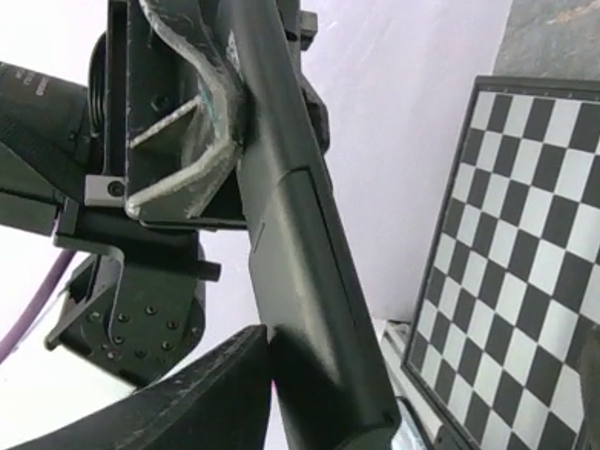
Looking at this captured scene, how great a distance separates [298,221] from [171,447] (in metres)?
0.061

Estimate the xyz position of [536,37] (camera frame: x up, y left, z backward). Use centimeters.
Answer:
(17.2, -21.5, -58.6)

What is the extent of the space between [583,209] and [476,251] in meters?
0.150

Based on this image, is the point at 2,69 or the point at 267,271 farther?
the point at 2,69

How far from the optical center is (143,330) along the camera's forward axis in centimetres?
35.0

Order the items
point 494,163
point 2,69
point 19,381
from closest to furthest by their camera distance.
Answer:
point 2,69
point 19,381
point 494,163

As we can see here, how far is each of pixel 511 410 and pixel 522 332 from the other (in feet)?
0.198

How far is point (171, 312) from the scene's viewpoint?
0.348 meters

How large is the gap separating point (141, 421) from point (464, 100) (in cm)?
70.4

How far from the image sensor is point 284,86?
17.2 centimetres

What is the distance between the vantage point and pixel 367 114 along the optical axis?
0.736 metres

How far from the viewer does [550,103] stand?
50.5 cm

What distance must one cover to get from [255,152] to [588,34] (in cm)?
43.4

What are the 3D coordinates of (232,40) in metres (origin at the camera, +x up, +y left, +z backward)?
(0.052, 0.018, -0.198)

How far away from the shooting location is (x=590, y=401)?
131 millimetres

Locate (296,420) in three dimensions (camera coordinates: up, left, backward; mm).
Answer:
(-39, 0, -134)

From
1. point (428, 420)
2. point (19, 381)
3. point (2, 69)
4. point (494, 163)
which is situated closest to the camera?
point (2, 69)

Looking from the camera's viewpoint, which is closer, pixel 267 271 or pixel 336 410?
pixel 336 410

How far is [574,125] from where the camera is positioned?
1.535 feet

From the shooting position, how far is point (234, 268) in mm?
762

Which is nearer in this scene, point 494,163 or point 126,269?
point 126,269

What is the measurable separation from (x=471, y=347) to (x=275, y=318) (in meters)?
0.444

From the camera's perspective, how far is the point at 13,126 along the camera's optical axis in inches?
12.35
